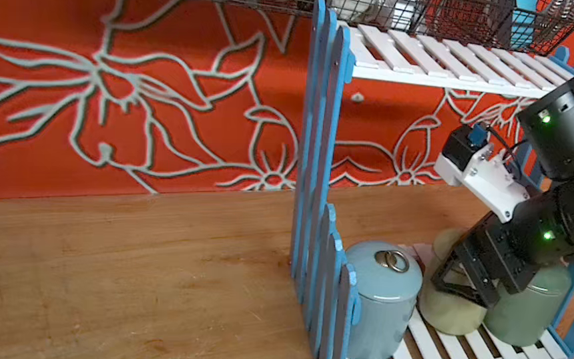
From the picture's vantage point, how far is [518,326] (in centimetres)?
43.8

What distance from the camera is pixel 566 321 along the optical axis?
0.502 m

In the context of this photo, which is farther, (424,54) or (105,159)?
(105,159)

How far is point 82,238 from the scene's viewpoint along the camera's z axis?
582 mm

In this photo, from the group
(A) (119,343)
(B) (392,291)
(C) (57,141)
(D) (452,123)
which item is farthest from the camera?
(D) (452,123)

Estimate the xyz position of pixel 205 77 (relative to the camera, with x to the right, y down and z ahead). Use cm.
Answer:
(-9.2, -11.8, 63.2)

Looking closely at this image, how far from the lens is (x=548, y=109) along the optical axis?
297 millimetres

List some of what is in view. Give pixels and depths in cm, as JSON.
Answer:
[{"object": "sage green canister", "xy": [526, 315], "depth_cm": 43.0}, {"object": "grey-blue canister", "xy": [382, 300], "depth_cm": 38.7}, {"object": "shelf", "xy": [328, 217], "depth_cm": 37.7}]

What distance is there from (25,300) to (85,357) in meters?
0.092

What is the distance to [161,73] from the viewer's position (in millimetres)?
619

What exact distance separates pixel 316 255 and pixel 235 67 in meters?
0.297

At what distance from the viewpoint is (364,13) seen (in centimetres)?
47.6

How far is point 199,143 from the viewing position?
67.1 centimetres

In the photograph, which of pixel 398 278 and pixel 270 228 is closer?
pixel 398 278

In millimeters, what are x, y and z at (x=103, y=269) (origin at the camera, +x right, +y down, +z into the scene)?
(-181, 91, 544)

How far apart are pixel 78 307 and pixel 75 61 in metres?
0.257

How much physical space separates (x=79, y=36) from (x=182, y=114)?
0.412 feet

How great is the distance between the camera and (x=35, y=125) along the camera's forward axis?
0.621m
